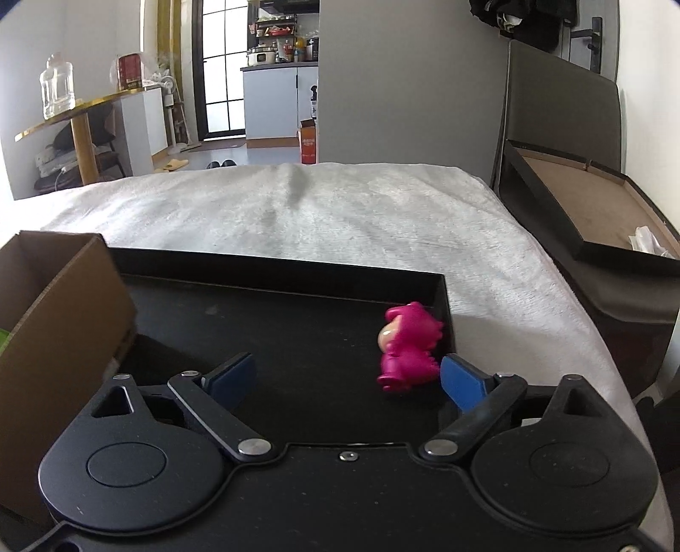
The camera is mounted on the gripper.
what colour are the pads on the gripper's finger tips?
the pads on the gripper's tips are blue.
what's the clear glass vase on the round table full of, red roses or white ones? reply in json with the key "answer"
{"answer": "neither, the clear container on the table has no flowers in it"}
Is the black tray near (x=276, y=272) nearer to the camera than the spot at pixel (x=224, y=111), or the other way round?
The black tray near (x=276, y=272)
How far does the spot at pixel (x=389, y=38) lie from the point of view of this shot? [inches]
About 41.2 inches
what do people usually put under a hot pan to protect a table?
a trivet or heatproof mat
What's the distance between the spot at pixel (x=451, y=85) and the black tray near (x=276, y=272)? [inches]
About 53.0 inches
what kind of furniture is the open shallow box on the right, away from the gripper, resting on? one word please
chair
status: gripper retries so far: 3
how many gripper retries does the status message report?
it reports 3 gripper retries.
